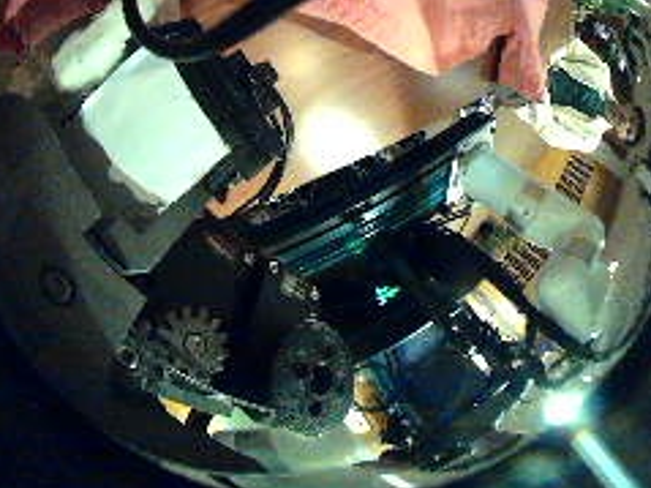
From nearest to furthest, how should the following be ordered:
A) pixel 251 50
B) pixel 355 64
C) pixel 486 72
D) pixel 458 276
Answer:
pixel 251 50
pixel 355 64
pixel 486 72
pixel 458 276

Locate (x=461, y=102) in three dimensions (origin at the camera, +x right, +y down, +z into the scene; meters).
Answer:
(0.141, -0.121, 0.147)

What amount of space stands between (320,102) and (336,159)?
4.8 cm

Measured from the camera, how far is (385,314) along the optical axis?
0.416 meters

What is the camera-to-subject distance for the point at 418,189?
32.5 cm

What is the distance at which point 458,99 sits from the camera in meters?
0.142

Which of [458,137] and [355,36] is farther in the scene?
[458,137]

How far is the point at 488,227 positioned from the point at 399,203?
15.424 feet

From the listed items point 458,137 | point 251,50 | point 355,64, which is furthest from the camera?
point 458,137

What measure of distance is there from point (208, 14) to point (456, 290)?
469mm

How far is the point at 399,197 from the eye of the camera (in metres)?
0.318

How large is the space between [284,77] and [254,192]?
0.082 meters

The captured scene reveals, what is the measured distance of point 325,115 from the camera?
111mm

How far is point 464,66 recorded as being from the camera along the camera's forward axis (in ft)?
0.374

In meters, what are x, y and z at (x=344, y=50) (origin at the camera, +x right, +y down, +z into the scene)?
(0.012, -0.104, 0.079)

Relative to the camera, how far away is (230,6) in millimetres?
43

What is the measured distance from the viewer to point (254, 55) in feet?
0.224

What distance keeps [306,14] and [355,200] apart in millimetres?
245

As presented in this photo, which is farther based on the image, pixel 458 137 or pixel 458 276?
pixel 458 276

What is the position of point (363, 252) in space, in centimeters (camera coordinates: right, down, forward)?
(7.1, 1.8, 41.2)

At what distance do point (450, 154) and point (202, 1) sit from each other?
37.1cm

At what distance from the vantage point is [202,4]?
38mm

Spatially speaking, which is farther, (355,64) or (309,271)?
(309,271)
